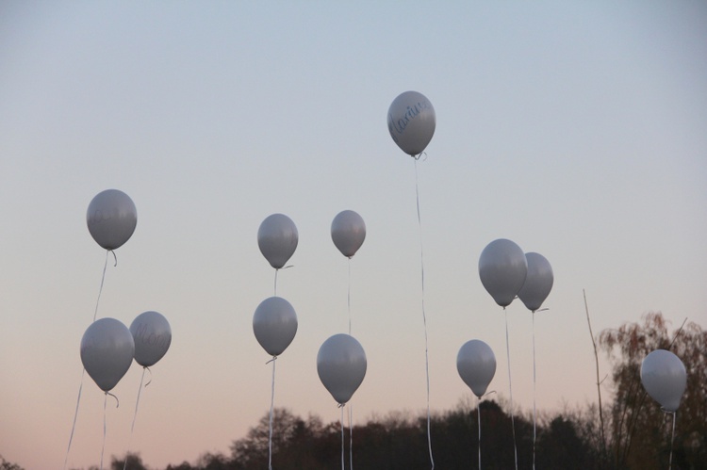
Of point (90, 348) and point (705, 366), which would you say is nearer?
point (90, 348)

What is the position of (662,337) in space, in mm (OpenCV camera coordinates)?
(8144, 2711, 22969)

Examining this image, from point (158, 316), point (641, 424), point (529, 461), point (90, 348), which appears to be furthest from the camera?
point (529, 461)

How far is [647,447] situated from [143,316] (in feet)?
42.2

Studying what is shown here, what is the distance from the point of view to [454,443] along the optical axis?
28953 millimetres

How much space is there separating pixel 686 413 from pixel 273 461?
14496 millimetres

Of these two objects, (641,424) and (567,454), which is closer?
(641,424)

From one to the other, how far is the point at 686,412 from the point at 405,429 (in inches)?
464

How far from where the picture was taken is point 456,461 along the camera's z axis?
28.4 meters

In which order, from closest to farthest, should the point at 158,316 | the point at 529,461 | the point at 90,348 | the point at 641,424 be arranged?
the point at 90,348 < the point at 158,316 < the point at 641,424 < the point at 529,461

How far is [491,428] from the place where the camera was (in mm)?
28922

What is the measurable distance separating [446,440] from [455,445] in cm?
58

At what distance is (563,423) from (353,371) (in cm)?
1865

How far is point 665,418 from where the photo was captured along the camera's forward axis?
20781 millimetres

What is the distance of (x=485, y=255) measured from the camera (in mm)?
11773

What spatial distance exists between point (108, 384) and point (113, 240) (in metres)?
2.09

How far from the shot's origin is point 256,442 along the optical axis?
30922 mm

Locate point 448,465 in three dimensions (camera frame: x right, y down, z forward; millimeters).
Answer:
(3082, 7514, 28328)

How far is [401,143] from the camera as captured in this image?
12.1 meters

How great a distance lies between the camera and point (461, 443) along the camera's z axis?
29016 millimetres

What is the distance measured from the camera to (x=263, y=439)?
3102cm

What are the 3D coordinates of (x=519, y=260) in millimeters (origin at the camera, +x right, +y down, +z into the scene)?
(2226, 341, 11648)
